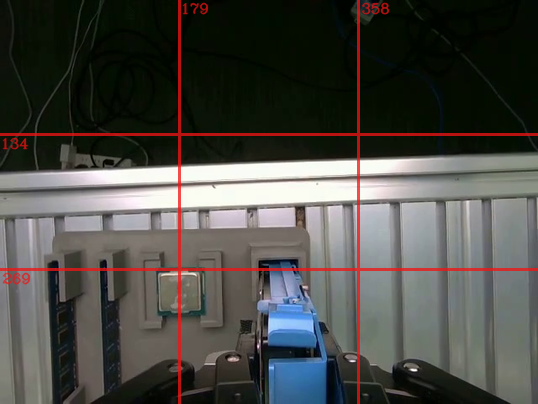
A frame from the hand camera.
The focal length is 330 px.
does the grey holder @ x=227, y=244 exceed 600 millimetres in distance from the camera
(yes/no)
No.
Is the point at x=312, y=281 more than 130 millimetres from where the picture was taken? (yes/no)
Yes.
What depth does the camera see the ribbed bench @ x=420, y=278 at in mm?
281
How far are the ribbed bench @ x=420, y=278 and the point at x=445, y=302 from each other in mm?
31
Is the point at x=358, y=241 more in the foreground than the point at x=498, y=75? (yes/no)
Yes.
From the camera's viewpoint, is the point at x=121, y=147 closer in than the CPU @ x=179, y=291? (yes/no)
No.
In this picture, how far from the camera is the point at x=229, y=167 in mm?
274
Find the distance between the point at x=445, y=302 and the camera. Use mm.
282
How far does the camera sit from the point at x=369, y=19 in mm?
1094
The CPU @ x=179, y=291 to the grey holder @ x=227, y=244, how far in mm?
51
